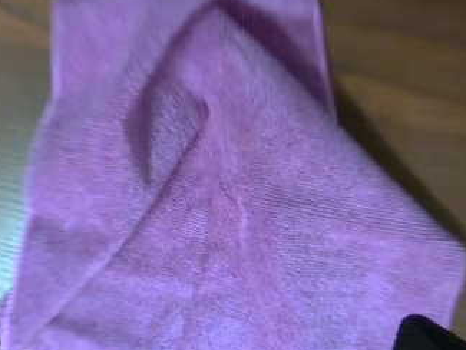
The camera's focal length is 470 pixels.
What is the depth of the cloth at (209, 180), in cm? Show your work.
Real span ≈ 20.6 cm
Endpoints: (33, 147), (436, 224)
Span in pixels = sqrt((436 - 33)^2 + (224 - 147)^2) = 410 px
Depth = focal length * real span / span in pixels = 470 * 20.6 / 410 = 23.6 cm
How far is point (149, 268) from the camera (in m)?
0.26
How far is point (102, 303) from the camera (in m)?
0.27
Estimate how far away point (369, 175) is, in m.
0.22
